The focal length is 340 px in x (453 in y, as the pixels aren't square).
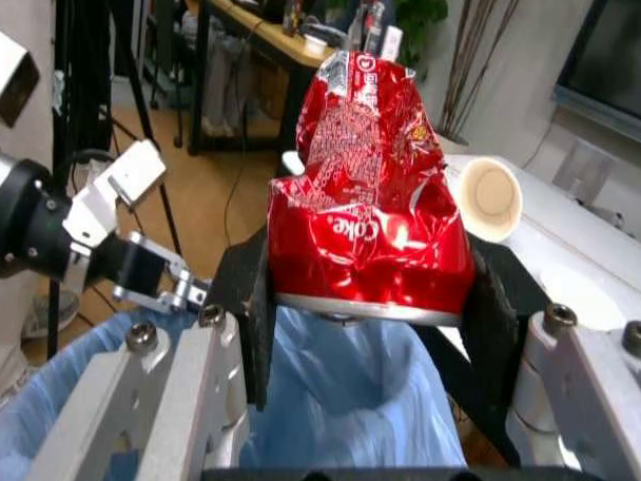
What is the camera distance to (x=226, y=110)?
7.220ft

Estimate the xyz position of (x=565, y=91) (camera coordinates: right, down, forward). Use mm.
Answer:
(1489, -678, 2021)

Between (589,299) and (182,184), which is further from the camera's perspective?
(182,184)

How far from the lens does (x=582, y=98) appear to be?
1966 mm

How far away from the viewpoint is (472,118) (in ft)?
8.514

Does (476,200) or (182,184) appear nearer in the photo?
(476,200)

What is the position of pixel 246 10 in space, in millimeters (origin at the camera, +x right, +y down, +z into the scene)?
(-386, -904, 1761)

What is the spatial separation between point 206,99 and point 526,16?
2172mm

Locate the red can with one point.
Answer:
(372, 205)

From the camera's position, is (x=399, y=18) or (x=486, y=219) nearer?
(x=486, y=219)

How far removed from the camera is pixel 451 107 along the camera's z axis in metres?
2.429

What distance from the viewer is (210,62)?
2011 mm

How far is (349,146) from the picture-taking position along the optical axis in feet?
0.395

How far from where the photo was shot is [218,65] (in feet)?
6.600

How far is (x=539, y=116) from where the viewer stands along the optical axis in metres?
2.260

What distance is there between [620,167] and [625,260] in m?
1.823

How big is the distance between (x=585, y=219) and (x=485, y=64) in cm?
194.6

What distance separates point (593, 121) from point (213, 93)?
2335 mm

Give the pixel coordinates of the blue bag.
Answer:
[355,410]
